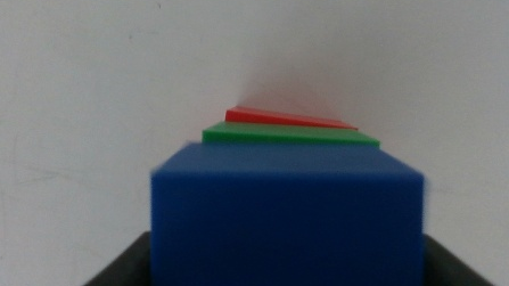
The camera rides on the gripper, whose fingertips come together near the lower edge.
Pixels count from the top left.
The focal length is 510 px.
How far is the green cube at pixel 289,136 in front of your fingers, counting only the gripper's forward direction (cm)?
5.8

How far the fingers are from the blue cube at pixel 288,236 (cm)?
2.4

